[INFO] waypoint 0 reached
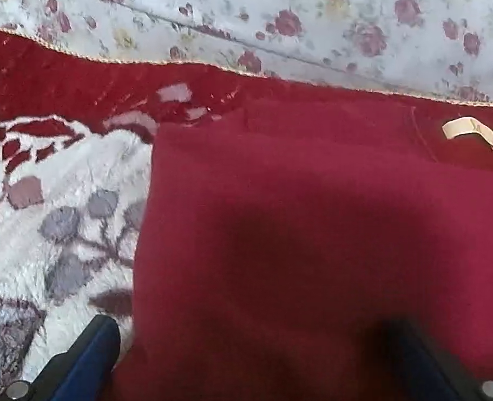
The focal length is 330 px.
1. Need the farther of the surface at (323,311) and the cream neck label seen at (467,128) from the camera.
The cream neck label seen at (467,128)
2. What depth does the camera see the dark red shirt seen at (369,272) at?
11.6 cm
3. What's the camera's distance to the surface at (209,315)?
10.7 cm
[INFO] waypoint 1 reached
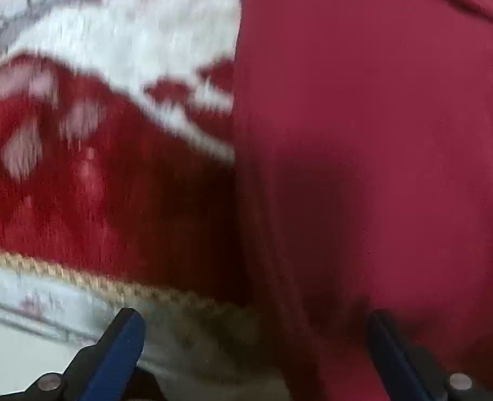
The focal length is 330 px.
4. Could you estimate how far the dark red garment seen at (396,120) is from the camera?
14.3 cm
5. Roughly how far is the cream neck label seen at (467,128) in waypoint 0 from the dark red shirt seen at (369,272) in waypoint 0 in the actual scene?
15.8 cm
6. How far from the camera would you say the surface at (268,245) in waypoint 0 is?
12.4 cm
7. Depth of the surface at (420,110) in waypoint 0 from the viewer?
21.6 cm
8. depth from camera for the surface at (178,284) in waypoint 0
11.4 cm
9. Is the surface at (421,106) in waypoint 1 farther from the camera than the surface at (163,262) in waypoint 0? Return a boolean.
True
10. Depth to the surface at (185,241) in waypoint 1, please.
12.8 cm
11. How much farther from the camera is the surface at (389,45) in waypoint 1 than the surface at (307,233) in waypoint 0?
3.7 cm
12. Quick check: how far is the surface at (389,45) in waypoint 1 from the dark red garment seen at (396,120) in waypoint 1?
5.6 cm
